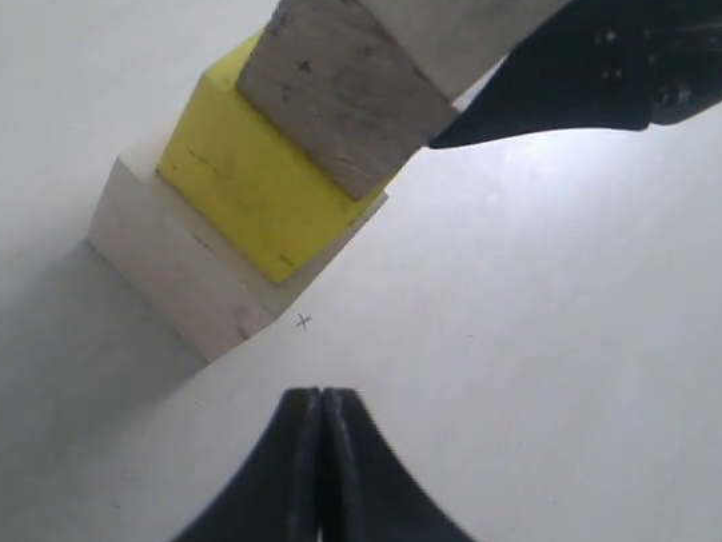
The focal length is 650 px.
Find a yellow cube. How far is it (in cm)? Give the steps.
Pixel: (240, 172)
Opposite edges: (195, 89), (327, 245)
Size in the image = sqrt((327 - 195)**2 + (245 - 89)**2) = 204 px
True size ~ 6.1 cm
Distance = focal length * true size / size in the image = 650 * 6.1 / 204 = 19.4 cm
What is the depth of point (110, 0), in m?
0.341
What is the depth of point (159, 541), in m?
0.267
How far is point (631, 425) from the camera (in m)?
0.408
